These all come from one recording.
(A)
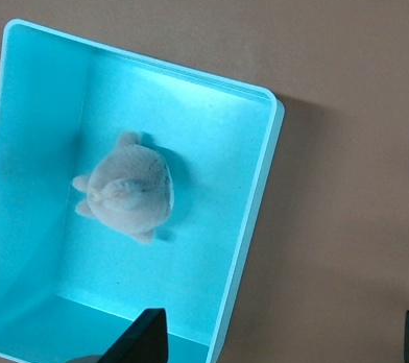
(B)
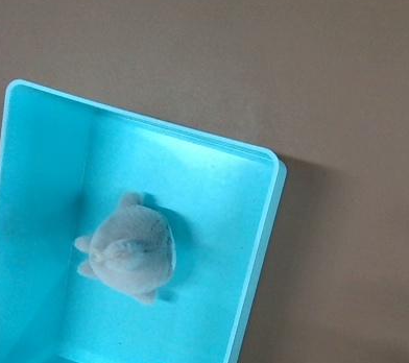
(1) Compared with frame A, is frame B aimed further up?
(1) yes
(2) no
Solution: (1) yes
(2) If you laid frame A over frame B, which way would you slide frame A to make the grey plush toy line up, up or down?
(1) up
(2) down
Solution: (2) down
